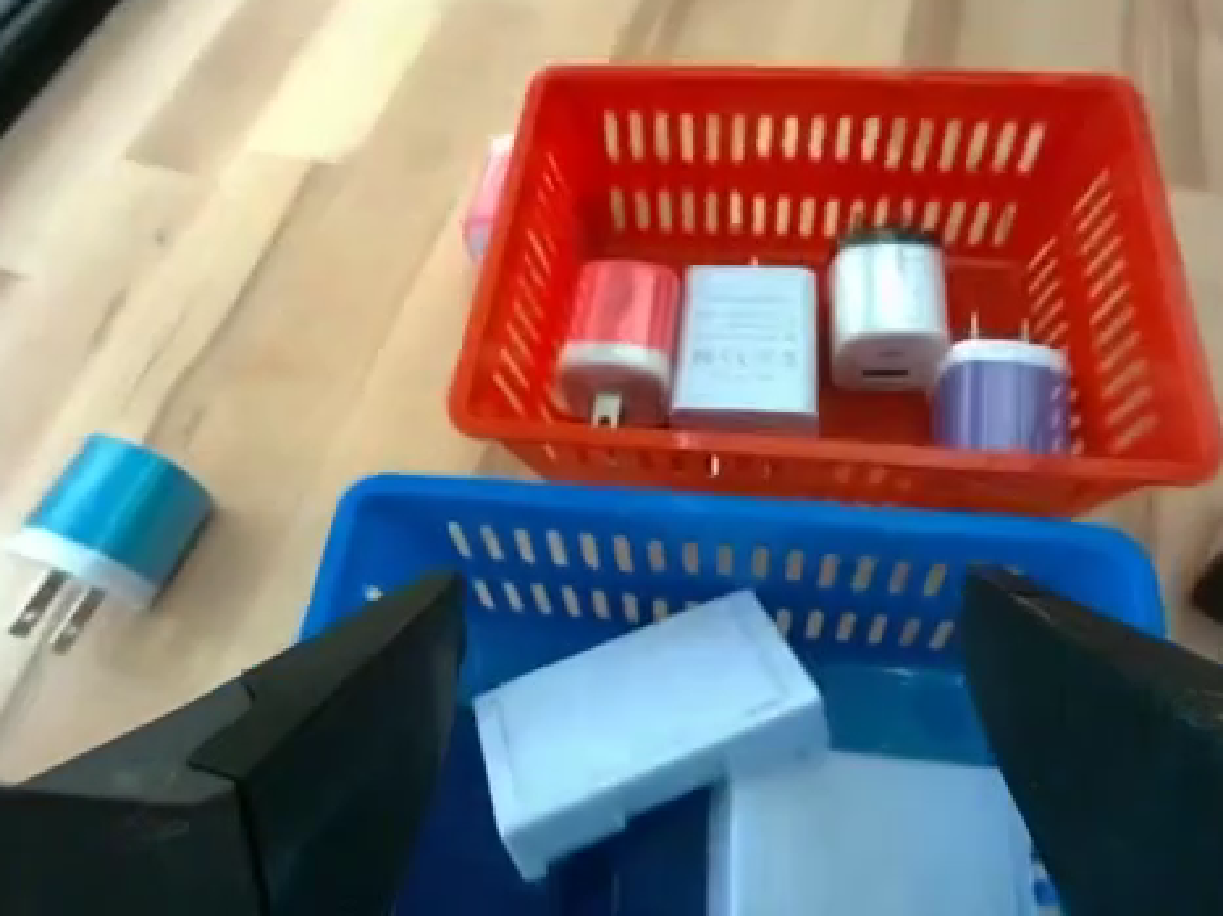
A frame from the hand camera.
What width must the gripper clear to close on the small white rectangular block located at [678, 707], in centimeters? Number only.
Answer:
3.1
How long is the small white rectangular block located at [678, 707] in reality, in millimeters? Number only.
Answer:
60
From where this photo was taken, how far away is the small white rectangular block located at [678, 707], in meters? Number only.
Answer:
0.155
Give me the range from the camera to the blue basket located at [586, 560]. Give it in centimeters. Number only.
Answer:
17.9
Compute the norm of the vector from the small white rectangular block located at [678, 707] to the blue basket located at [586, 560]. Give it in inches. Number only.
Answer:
1.5
